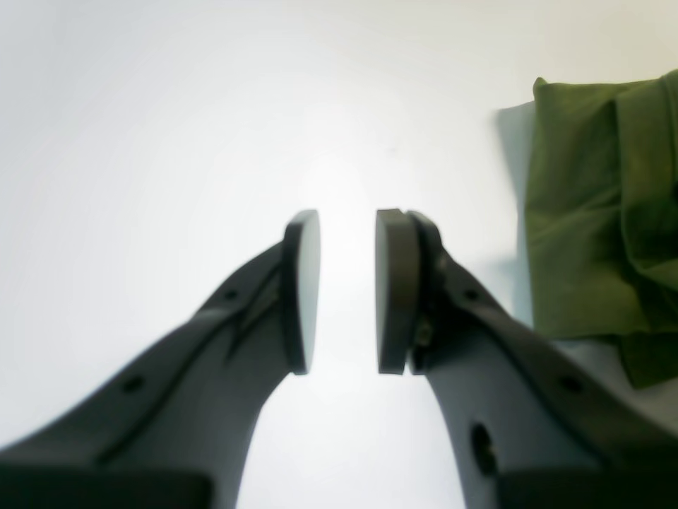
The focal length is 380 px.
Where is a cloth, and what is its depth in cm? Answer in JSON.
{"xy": [627, 253], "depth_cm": 18.6}
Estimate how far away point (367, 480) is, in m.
0.206
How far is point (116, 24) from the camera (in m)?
0.338
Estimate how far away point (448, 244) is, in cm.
23.4
